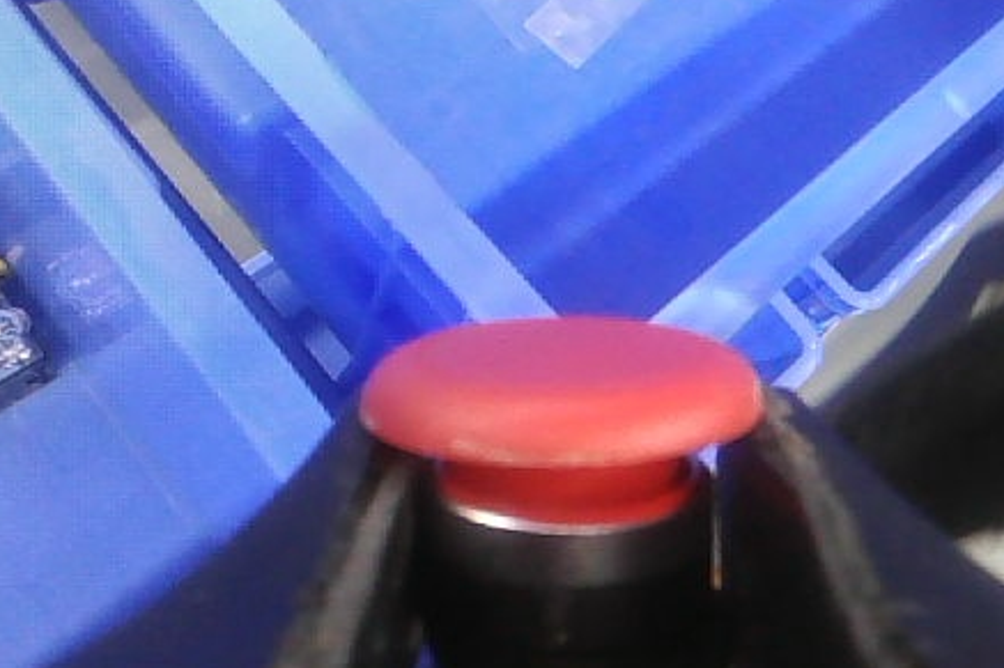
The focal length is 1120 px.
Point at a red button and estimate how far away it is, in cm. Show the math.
Position in the image: (570, 418)
Edges: (364, 420), (757, 420)
Span in the image = 757 - 364 = 393 px
Real span: about 3.2 cm
Depth = focal length * real span / span in the image = 1120 * 3.2 / 393 = 9.1 cm
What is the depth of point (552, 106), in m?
0.48
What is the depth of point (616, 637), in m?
0.08
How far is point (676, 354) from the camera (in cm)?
9.6
